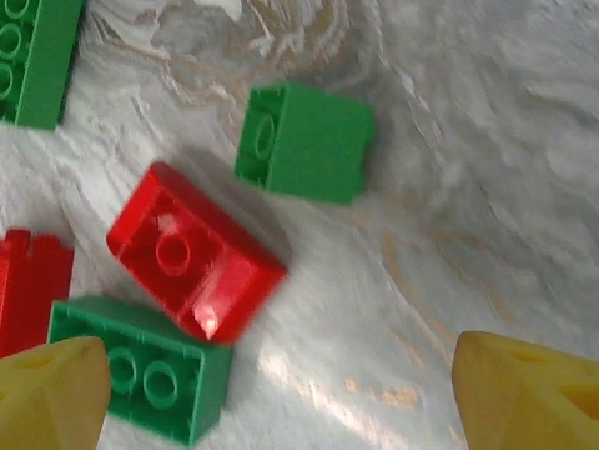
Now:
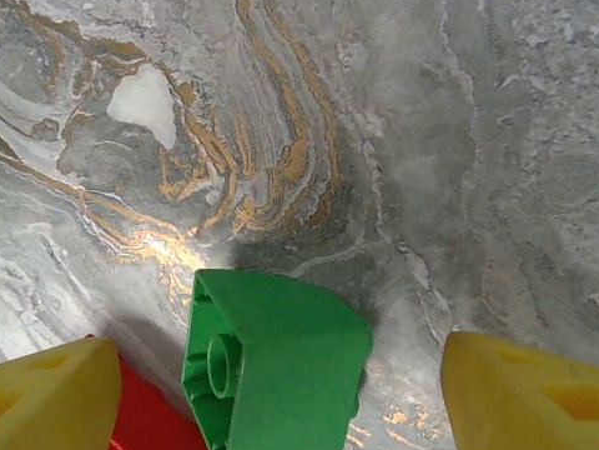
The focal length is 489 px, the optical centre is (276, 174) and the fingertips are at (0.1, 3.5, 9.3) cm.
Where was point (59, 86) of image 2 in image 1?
out of view
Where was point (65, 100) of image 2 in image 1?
out of view
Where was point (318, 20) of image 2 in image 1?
out of view
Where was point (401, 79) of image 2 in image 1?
out of view
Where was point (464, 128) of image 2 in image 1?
out of view
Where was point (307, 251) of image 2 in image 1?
[330, 80]
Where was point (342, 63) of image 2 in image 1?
out of view
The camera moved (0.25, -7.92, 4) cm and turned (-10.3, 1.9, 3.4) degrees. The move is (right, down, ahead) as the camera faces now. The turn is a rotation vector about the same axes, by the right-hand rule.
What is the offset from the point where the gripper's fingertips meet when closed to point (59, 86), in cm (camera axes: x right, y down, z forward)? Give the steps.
Same point in image 1: out of view, so can't triangulate
Depth: about 13.2 cm
Right of the camera = (x - centre x) * depth / focal length = (59 - 276) * 13.2 / 489 = -5.9 cm
Down from the camera = (y - centre y) * depth / focal length = (86 - 174) * 13.2 / 489 = -2.4 cm
Offset = (right, down, depth) - fingertips = (-5.9, -2.4, 13.2) - (0.1, 3.5, 9.3) = (-6.0, -5.9, 3.9) cm
Would closing now pinch that exact spot? no
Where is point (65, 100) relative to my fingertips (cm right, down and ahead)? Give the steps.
Same point in image 1: out of view, so can't triangulate
Depth: about 13.2 cm
Right of the camera = (x - centre x) * depth / focal length = (65 - 276) * 13.2 / 489 = -5.7 cm
Down from the camera = (y - centre y) * depth / focal length = (100 - 174) * 13.2 / 489 = -2.0 cm
Offset = (right, down, depth) - fingertips = (-5.7, -2.0, 13.2) - (0.1, 3.5, 9.3) = (-5.8, -5.5, 3.9) cm
Would closing now pinch that exact spot? no
